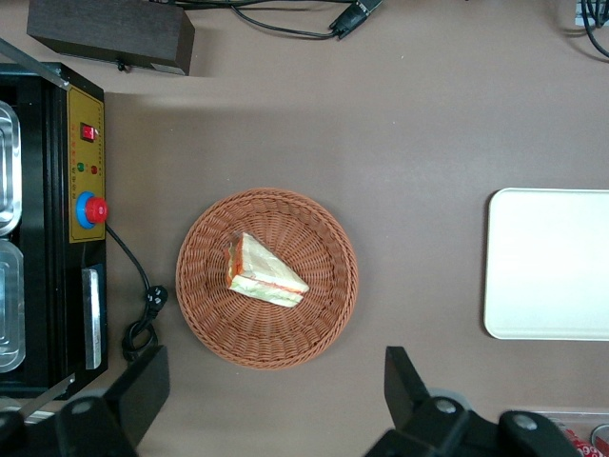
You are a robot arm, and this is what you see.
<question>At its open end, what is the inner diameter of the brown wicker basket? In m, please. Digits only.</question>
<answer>0.275</answer>
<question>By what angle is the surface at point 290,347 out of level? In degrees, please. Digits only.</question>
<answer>48</answer>
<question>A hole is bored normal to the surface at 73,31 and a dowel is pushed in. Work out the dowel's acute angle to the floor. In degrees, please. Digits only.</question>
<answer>89</answer>
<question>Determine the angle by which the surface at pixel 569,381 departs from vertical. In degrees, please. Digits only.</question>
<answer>90</answer>
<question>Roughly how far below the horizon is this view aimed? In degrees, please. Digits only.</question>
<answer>88</answer>
